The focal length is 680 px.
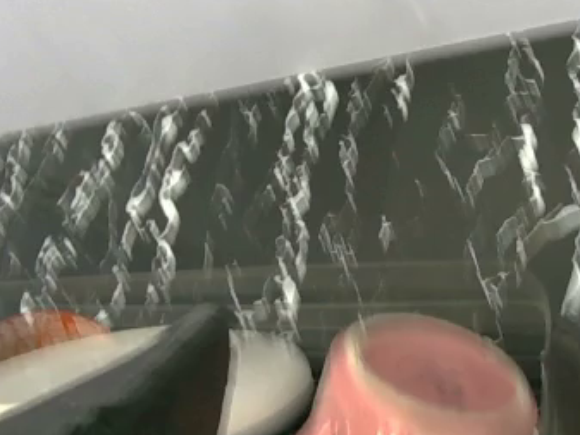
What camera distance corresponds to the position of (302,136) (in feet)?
1.69

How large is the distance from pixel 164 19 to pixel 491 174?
26.7 centimetres

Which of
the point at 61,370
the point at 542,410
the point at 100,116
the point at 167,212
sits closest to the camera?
the point at 542,410

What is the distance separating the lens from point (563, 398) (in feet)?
0.42

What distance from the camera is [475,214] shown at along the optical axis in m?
0.40

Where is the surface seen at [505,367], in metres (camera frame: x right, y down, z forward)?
(0.086, 0.060, 0.260)

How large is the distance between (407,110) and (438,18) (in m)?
0.06

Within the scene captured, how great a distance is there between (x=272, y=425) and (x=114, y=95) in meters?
0.43

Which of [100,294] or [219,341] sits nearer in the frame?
[219,341]

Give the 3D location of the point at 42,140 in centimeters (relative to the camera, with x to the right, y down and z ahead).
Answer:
(-25.7, -8.1, 75.5)

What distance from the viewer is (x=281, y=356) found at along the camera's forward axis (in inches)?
14.19

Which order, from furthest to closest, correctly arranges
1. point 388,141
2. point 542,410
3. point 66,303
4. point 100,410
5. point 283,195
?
point 66,303, point 283,195, point 388,141, point 542,410, point 100,410

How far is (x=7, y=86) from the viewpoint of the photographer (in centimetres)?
68.5

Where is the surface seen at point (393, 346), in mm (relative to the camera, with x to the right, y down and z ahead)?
(42, 52, 266)

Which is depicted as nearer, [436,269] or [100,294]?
[436,269]

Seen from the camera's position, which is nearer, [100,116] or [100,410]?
[100,410]

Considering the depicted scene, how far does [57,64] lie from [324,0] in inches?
11.01

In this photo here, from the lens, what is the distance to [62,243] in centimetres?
65.8

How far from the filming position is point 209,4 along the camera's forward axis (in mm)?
480

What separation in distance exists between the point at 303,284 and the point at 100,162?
0.30m

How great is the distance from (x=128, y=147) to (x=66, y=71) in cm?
8.2

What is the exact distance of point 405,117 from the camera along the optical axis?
45.8 cm

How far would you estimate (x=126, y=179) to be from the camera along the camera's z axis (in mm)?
633
